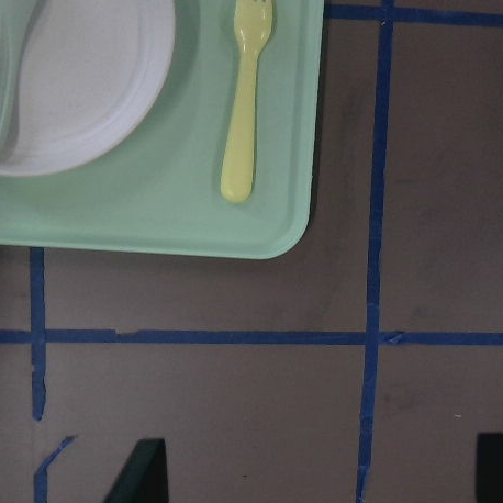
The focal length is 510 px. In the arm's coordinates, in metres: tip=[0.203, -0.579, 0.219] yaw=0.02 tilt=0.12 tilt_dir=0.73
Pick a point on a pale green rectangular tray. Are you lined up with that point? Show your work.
Pale green rectangular tray: at (147, 198)
Where the gripper would land: (273, 334)
Offset right in the picture ≈ -0.087 m
Offset up in the picture ≈ 0.101 m
Picture right, in the arm's axes = (cos(yaw), sin(yaw)) = (cos(0.02), sin(0.02)) = (1.000, 0.020)
Picture up, in the arm's axes = (-sin(yaw), cos(yaw)) = (-0.020, 1.000)
Move = offset right * picture right + offset up * picture up = -0.087 * (1.000, 0.020) + 0.101 * (-0.020, 1.000) = (-0.089, 0.099) m
Goal = tip + move = (0.203, -0.579) + (-0.089, 0.099) = (0.114, -0.480) m
Length of the move = sqrt((-0.089)^2 + 0.099^2) = 0.133 m
Lined up (within 0.02 m)? 0.133 >= 0.02, so no
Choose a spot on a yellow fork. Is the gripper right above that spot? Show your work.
Yellow fork: at (252, 17)
Where the gripper would land: (273, 334)
Offset right in the picture ≈ -0.012 m
Offset up in the picture ≈ 0.222 m
Picture right, in the arm's axes = (cos(yaw), sin(yaw)) = (cos(0.02), sin(0.02)) = (1.000, 0.020)
Picture up, in the arm's axes = (-sin(yaw), cos(yaw)) = (-0.020, 1.000)
Move = offset right * picture right + offset up * picture up = -0.012 * (1.000, 0.020) + 0.222 * (-0.020, 1.000) = (-0.016, 0.222) m
Goal = tip + move = (0.203, -0.579) + (-0.016, 0.222) = (0.187, -0.357) m
Length of the move = sqrt((-0.016)^2 + 0.222^2) = 0.223 m
Lined up (within 0.02 m)? 0.223 >= 0.02, so no
